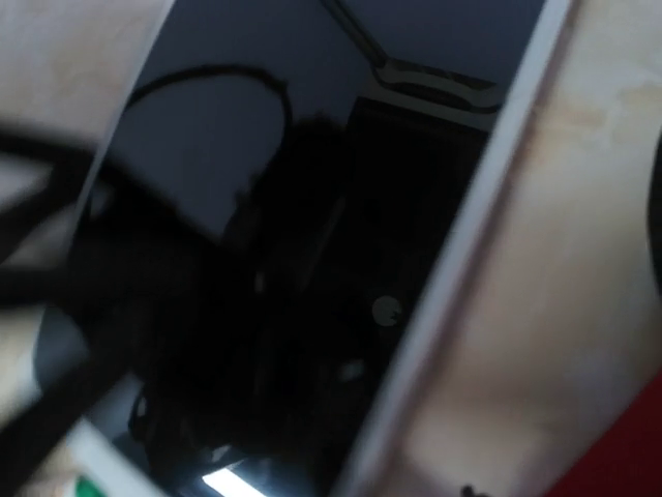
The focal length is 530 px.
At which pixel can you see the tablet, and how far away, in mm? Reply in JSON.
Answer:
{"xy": [310, 238], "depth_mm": 128}

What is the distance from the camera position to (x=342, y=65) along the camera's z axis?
0.130 m

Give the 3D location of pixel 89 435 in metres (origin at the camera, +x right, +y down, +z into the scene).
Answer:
(-0.074, 0.058, 0.151)

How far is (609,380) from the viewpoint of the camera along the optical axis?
0.098 meters

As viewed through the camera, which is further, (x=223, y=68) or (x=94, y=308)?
(x=223, y=68)

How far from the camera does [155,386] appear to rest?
0.139 m

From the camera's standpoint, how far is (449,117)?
0.118 meters

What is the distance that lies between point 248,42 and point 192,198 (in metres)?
0.046

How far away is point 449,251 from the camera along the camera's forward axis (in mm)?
115

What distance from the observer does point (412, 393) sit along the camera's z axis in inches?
4.54

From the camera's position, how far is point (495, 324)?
0.110m

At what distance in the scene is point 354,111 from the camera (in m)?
0.128

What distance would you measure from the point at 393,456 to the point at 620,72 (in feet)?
0.329

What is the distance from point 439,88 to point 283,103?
41 millimetres

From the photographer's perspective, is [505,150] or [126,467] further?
[126,467]

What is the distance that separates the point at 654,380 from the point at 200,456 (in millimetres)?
109

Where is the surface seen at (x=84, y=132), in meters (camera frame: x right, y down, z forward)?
(-0.086, -0.041, 0.176)
